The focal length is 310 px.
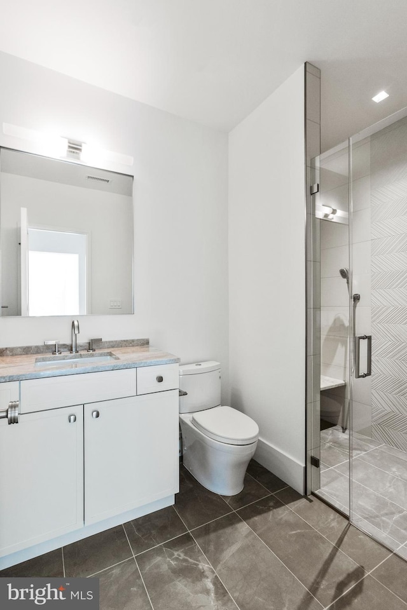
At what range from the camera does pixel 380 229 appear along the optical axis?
158 centimetres

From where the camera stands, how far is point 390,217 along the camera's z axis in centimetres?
155

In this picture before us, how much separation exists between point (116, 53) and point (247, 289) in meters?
1.71

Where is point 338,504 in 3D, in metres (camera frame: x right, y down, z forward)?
(0.77, 1.15, 1.77)

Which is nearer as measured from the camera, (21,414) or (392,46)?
(21,414)

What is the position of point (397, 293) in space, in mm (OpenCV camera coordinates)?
(984, -56, 1560)

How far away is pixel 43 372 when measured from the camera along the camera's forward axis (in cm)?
141

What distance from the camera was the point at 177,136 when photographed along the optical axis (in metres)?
2.37

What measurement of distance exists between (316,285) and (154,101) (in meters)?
1.73

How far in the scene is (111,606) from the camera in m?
1.20

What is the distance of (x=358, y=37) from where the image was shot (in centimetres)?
167

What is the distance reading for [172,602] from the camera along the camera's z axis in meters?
1.22

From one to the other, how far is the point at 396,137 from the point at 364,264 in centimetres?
63

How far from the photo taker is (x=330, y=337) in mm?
1862

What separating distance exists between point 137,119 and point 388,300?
2.03 metres

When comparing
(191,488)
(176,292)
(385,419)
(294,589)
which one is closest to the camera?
(294,589)

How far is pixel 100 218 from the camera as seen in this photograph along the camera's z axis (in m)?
2.09

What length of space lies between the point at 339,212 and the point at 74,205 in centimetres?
166

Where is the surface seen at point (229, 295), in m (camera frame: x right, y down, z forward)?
(0.23, -0.08, 2.63)

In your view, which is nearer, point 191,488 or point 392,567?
point 392,567

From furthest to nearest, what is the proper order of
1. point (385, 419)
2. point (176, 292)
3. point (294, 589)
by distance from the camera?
point (176, 292)
point (385, 419)
point (294, 589)

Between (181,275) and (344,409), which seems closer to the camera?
(344,409)

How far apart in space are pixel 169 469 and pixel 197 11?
2423mm
